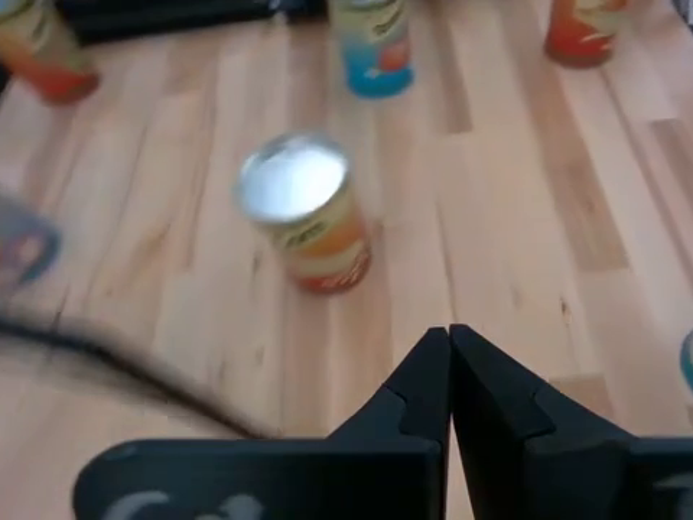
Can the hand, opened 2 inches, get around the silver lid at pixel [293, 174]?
No.

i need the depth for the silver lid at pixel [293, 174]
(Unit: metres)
0.277

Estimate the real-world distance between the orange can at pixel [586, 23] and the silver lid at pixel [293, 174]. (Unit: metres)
0.297

